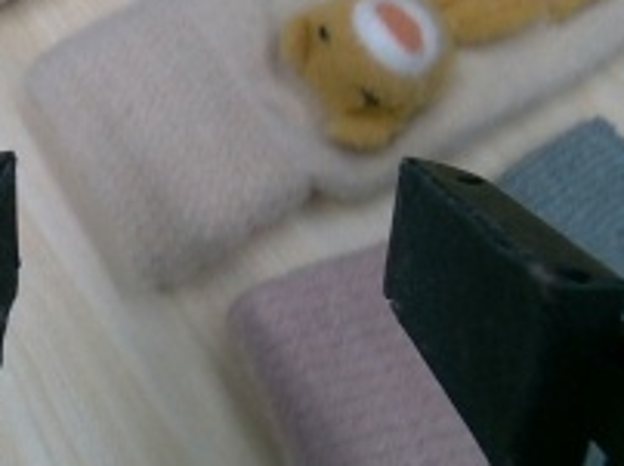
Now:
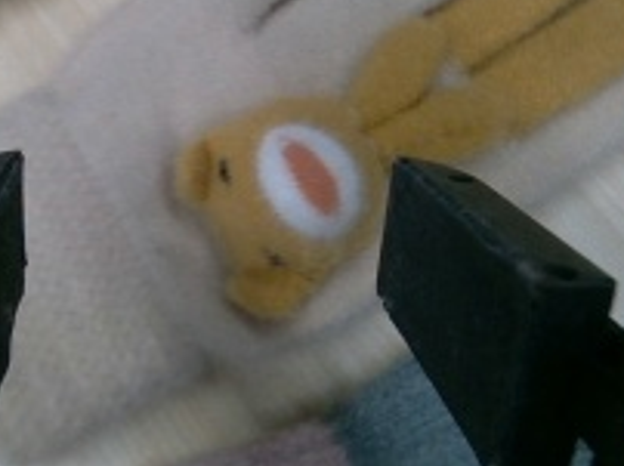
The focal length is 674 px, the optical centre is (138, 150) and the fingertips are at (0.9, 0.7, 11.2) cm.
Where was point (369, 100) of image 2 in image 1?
out of view
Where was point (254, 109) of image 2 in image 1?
out of view
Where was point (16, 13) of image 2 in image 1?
out of view
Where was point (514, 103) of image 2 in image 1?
out of view
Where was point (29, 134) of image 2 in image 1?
[155, 19]
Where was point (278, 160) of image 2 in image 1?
[372, 14]
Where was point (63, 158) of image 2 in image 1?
[185, 35]
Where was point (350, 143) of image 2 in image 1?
[427, 7]
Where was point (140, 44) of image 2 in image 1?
out of view
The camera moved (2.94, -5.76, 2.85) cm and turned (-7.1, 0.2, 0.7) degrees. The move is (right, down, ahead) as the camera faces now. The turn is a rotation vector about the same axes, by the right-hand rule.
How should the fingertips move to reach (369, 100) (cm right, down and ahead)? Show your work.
Match in image 1: out of view, so can't triangulate
Estimated depth ≈ 14.9 cm
Right of the camera = (x - centre x) * depth / focal length = (369 - 138) * 14.9 / 674 = 5.1 cm
Down from the camera = (y - centre y) * depth / focal length = (100 - 150) * 14.9 / 674 = -1.1 cm
From the fingertips = (right, down, depth) - fingertips = (5.1, -1.1, 14.9) - (0.9, 0.7, 11.2) = (4.2, -1.8, 3.7) cm
Would the fingertips close on that exact spot? no
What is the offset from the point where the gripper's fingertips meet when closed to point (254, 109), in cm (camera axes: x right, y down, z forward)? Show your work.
Match in image 1: out of view, so can't triangulate
Estimated depth ≈ 15.2 cm
Right of the camera = (x - centre x) * depth / focal length = (254 - 138) * 15.2 / 674 = 2.6 cm
Down from the camera = (y - centre y) * depth / focal length = (109 - 150) * 15.2 / 674 = -0.9 cm
From the fingertips = (right, down, depth) - fingertips = (2.6, -0.9, 15.2) - (0.9, 0.7, 11.2) = (1.7, -1.6, 4.0) cm
Would the fingertips close on that exact spot? no
